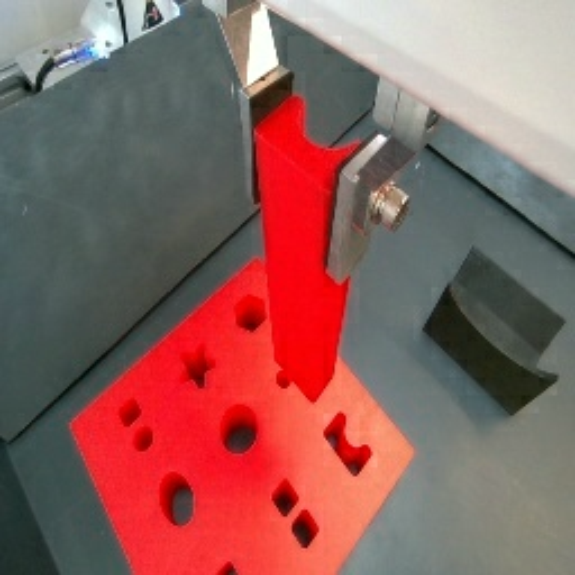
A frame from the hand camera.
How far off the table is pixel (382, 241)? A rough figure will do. 0 centimeters
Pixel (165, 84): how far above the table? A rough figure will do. 12 centimeters
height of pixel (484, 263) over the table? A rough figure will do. 3 centimeters
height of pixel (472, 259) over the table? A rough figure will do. 3 centimeters
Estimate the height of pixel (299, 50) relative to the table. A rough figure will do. 9 centimeters
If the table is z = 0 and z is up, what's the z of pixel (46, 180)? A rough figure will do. 11 centimeters
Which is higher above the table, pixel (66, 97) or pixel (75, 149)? pixel (66, 97)
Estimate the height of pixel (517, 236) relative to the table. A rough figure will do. 0 centimeters
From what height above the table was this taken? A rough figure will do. 38 centimeters
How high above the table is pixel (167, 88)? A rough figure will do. 12 centimeters
